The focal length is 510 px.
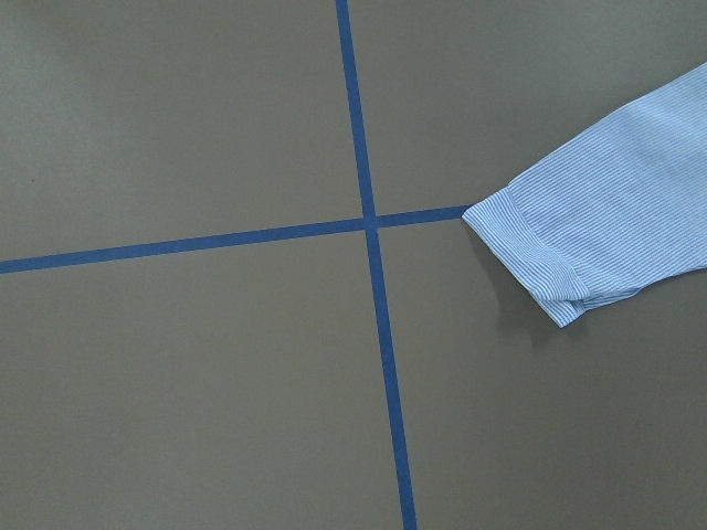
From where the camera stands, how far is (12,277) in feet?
1.317

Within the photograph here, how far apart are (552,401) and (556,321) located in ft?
0.204

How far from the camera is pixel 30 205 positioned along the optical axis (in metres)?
0.411

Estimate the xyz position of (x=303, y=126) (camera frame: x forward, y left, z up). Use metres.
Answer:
(0.422, 0.042, 0.116)

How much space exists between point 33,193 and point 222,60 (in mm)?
188

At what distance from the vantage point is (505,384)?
394mm

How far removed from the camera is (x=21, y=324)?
397 mm

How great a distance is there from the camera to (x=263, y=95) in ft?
1.395

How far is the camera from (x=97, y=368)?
0.393m

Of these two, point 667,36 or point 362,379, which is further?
point 667,36

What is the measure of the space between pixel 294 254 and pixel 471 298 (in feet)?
0.469

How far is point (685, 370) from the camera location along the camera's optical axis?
0.396 m

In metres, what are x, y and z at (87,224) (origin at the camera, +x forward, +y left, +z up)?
(0.409, 0.212, 0.035)

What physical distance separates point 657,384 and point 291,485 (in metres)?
0.290

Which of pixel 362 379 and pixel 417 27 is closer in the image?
pixel 362 379

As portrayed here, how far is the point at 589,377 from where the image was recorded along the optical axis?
15.56 inches

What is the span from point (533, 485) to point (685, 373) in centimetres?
14.7

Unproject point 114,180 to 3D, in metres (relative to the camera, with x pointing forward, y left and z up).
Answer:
(0.414, 0.193, 0.071)

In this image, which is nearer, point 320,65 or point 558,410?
point 558,410

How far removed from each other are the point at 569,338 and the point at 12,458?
0.434 m

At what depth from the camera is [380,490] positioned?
15.06 inches
